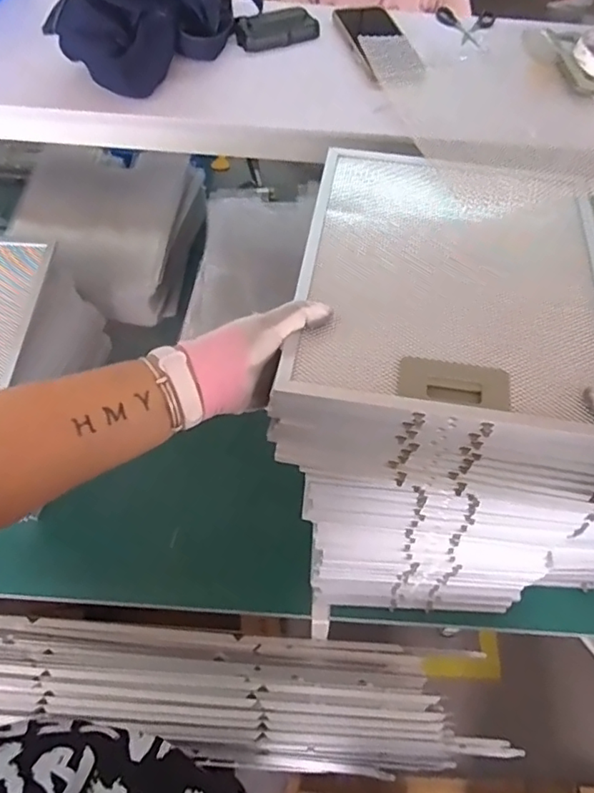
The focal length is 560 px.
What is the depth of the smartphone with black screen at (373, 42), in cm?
72.8
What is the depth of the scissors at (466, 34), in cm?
77.8
